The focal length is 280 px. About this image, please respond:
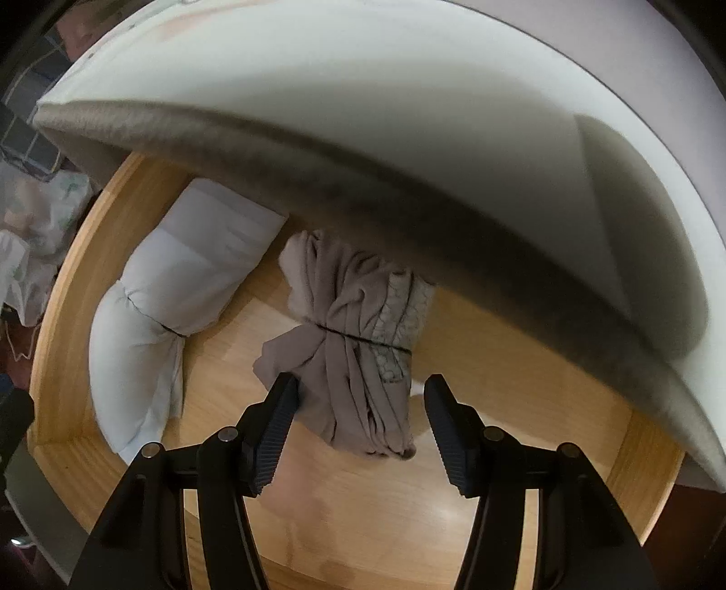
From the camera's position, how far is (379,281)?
0.111 metres

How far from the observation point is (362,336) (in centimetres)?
11.1

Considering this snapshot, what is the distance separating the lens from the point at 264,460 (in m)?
0.075

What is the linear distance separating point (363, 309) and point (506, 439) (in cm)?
7.2

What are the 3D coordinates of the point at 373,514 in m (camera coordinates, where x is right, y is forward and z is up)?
(0.006, 0.129, -0.121)

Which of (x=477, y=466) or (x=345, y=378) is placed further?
(x=345, y=378)

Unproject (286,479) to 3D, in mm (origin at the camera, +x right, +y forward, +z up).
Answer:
(-43, 131, -97)

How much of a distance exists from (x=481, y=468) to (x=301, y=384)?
0.267 feet

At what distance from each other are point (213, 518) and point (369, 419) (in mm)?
78

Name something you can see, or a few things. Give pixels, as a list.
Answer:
- white roll [182,291]

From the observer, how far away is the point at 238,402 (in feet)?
0.460

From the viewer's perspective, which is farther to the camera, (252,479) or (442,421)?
(442,421)

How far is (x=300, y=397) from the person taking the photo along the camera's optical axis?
0.117 metres

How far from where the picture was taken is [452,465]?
0.077 meters

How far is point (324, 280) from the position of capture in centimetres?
11.3

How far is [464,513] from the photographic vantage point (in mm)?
130

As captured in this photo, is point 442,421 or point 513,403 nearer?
point 442,421
